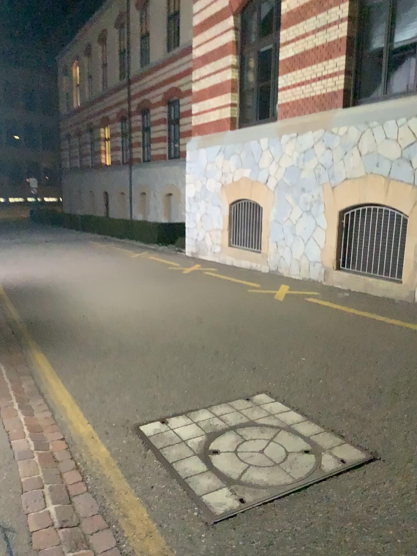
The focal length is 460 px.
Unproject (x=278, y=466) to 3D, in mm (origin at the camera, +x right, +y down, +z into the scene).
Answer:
(391, 1085, 2564)

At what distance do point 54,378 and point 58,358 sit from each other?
0.48 m

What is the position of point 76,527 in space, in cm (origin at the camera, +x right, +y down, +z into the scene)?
(-60, 117, 211)

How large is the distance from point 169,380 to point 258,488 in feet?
5.29

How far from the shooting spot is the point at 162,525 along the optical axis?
2.15 m

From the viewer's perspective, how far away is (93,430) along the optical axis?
3.04 metres

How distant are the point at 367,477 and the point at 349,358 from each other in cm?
187

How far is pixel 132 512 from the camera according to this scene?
7.31 feet

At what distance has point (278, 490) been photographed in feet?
7.77

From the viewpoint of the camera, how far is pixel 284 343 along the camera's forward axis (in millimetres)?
4758

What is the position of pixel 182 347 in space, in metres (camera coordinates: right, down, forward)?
(-0.26, 0.77, 4.68)

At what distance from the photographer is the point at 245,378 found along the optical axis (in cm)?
389

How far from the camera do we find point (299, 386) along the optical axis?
12.1ft

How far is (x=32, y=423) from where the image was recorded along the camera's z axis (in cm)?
309

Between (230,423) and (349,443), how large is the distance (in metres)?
0.76

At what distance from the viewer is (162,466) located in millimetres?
2588

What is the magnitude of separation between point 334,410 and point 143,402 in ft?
4.58
